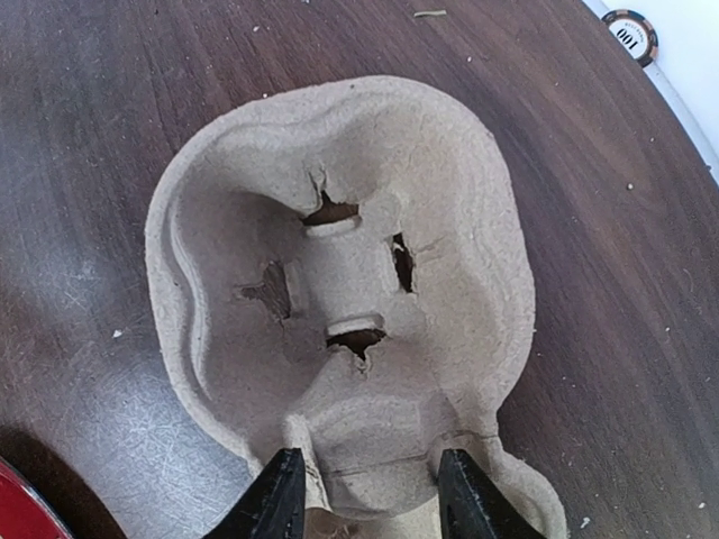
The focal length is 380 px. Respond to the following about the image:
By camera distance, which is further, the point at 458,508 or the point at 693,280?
the point at 693,280

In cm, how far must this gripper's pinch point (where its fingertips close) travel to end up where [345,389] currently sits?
2.4

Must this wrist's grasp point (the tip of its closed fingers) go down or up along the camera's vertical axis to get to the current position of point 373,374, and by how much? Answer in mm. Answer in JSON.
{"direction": "up", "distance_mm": 23}

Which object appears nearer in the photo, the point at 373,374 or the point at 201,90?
the point at 373,374

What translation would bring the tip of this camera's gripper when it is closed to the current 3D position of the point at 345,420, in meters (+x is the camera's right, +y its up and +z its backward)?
(-0.007, 0.014, -0.002)

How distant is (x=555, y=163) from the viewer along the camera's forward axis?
0.143 metres

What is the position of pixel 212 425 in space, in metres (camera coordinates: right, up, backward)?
(-0.042, -0.044, -0.093)

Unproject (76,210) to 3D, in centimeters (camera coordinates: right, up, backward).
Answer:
(-13.9, 2.7, -14.6)

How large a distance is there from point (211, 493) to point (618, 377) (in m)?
0.180

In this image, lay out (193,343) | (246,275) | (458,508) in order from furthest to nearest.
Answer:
1. (246,275)
2. (193,343)
3. (458,508)

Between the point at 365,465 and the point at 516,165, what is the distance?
0.123 m

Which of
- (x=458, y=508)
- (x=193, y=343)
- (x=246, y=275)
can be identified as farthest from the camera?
(x=246, y=275)

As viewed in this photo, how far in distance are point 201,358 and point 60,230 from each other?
12.3 centimetres

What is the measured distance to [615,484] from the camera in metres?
0.128

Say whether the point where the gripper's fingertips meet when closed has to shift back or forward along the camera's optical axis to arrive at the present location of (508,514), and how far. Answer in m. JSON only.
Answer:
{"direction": "back", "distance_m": 0.032}

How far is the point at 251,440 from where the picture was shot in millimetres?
94

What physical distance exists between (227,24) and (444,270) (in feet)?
0.515

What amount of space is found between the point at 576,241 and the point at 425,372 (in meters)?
0.087

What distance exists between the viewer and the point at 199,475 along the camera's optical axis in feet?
0.437

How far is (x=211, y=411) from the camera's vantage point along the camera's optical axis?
0.094m

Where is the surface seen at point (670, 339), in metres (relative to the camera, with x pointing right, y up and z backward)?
(0.140, -0.034, -0.135)

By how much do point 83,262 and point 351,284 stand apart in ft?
0.412

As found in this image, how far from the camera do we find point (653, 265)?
0.138 m

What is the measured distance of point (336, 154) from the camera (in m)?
0.111

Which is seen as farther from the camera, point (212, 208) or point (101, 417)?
point (101, 417)

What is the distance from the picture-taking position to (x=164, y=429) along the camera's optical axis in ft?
0.444

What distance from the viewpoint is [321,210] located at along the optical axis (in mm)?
140
